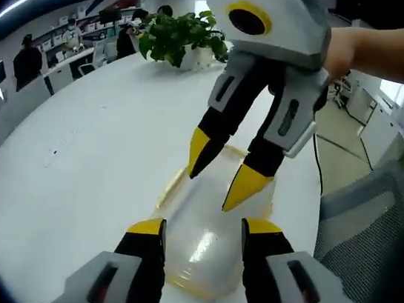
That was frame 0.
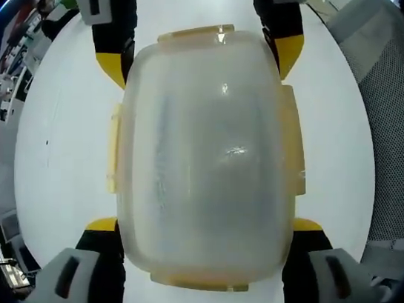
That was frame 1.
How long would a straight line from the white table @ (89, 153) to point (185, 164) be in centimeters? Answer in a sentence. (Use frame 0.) In the real scene, the white table @ (89, 153) and point (185, 164) are separated by 22.4 centimeters, point to point.
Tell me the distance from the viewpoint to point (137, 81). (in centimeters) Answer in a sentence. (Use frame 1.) Point (137, 81) lies at roughly 9.7 centimeters from the camera.
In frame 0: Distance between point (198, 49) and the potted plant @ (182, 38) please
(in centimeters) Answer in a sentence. Measured point to point, point (198, 49) and the potted plant @ (182, 38) are 9.5 centimeters apart.
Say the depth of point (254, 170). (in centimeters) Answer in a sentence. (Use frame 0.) The camera sees point (254, 170) at a depth of 10.7 centimeters.
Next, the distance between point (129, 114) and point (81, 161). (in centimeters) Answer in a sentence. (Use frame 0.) The straight-line distance between point (129, 114) and point (81, 161) is 18.3 centimeters.
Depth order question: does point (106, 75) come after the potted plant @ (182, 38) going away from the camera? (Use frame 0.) Yes.
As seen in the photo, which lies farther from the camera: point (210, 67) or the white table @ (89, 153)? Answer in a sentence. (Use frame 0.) Between point (210, 67) and the white table @ (89, 153), the object deeper in the scene is point (210, 67).
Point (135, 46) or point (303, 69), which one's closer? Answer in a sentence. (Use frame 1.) Comparing point (303, 69) and point (135, 46), the smaller distance from the camera belongs to point (303, 69).
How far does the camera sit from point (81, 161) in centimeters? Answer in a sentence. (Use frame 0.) Point (81, 161) has a depth from the camera of 27.1 centimeters.
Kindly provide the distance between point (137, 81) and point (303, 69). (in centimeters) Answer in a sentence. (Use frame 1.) As the crow flies, point (137, 81) to point (303, 69) is 18.6 centimeters.
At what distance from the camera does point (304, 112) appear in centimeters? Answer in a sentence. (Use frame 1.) From the lens, point (304, 112) is about 13.9 centimeters away.
